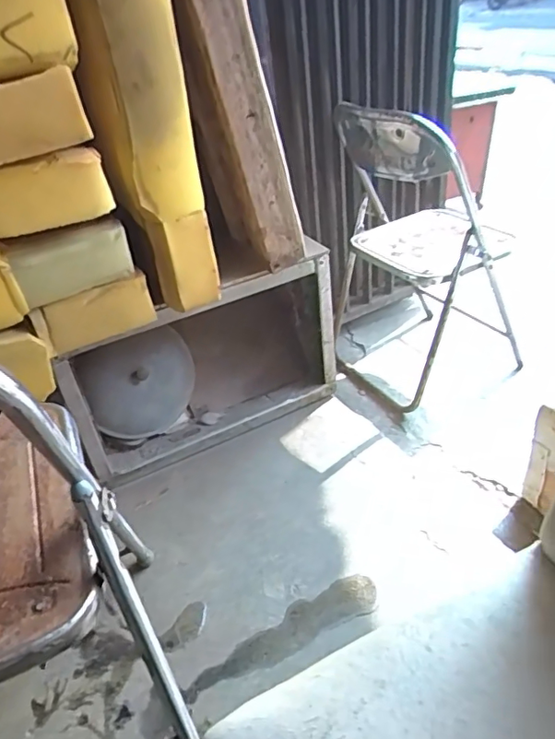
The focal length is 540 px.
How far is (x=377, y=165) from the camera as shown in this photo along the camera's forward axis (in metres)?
1.386

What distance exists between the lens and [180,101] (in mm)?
860

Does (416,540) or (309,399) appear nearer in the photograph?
(416,540)

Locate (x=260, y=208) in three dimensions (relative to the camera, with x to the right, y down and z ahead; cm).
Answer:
(-3.4, -31.8, 106.9)

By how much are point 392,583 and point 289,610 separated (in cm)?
19.4

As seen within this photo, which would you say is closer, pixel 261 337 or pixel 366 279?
pixel 261 337

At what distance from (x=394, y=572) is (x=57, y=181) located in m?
0.880

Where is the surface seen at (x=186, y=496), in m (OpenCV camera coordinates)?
(-0.201, 0.280, 1.195)

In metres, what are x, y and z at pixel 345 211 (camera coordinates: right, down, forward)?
(0.218, -0.509, 1.741)

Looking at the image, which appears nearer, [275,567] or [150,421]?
[275,567]

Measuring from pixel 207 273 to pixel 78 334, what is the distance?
10.41 inches

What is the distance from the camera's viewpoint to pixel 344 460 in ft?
4.076

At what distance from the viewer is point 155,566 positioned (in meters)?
1.058

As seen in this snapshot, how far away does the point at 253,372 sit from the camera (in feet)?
4.624

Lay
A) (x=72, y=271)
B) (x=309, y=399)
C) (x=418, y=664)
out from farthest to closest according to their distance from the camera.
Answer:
(x=309, y=399)
(x=72, y=271)
(x=418, y=664)

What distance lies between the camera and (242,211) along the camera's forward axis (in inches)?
44.03

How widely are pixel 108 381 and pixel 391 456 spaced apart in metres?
0.666

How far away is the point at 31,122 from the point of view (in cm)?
75.9

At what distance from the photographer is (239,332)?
1404 mm

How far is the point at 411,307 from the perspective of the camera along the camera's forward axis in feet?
6.987

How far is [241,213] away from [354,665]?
859 millimetres

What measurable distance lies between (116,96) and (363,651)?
2.678 feet

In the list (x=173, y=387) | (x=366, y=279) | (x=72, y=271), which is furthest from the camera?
(x=366, y=279)
